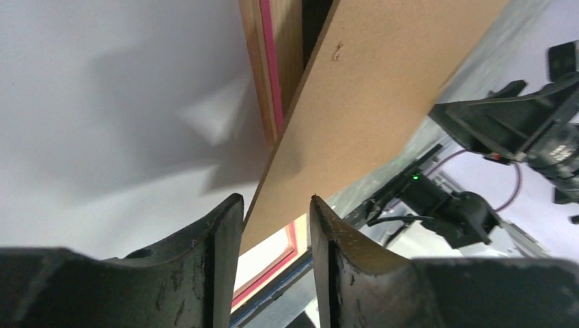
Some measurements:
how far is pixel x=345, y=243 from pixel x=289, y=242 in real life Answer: 9.6 inches
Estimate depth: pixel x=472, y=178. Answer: 30.2 inches
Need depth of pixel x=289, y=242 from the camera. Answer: 12.6 inches
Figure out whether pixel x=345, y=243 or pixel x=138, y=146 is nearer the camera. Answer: Pixel x=345, y=243
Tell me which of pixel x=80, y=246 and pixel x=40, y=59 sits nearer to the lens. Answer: Pixel x=40, y=59
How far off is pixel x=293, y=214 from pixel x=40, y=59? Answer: 6.5 inches
